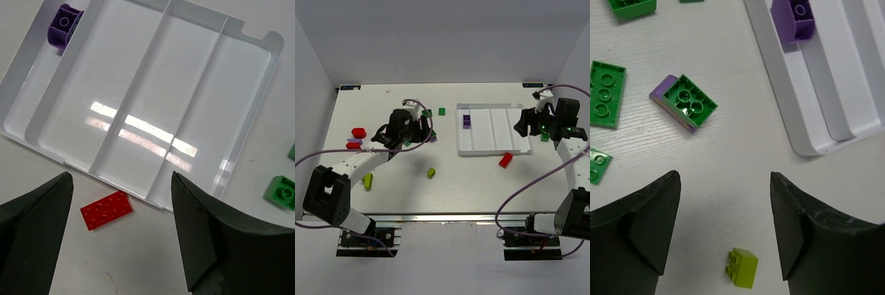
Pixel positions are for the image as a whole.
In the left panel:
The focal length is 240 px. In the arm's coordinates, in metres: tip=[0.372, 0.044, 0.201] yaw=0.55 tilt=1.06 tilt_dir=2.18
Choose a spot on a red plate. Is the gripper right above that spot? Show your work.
Red plate: at (105, 211)
Where the gripper would land: (141, 185)
Gap right in the image ~ -0.045 m
Gap up in the image ~ -0.033 m
Image right, in the arm's axes = (cos(yaw), sin(yaw)) = (cos(0.55), sin(0.55)) = (0.853, 0.523)
Image up, in the arm's axes = (-sin(yaw), cos(yaw)) = (-0.523, 0.853)
Move = gap right * image right + gap up * image up = -0.045 * (0.853, 0.523) + (-0.033) * (-0.523, 0.853) = (-0.021, -0.052) m
Target = tip + move = (0.372, 0.044) + (-0.021, -0.052) = (0.351, -0.008) m
Length of the move = sqrt((-0.021)**2 + (-0.052)**2) = 0.056 m
Lined up (within 0.02 m)? 0.056 >= 0.02, so no
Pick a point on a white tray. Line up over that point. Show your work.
White tray: at (193, 92)
Where the gripper would land: (141, 185)
Gap right in the image ~ 0.073 m
Gap up in the image ~ 0.129 m
Image right, in the arm's axes = (cos(yaw), sin(yaw)) = (cos(0.55), sin(0.55)) = (0.853, 0.523)
Image up, in the arm's axes = (-sin(yaw), cos(yaw)) = (-0.523, 0.853)
Move = gap right * image right + gap up * image up = 0.073 * (0.853, 0.523) + 0.129 * (-0.523, 0.853) = (-0.005, 0.148) m
Target = tip + move = (0.372, 0.044) + (-0.005, 0.148) = (0.367, 0.192) m
Length of the move = sqrt((-0.005)**2 + 0.148**2) = 0.148 m
Lined up before moving (within 0.02 m)? 0.148 >= 0.02, so no
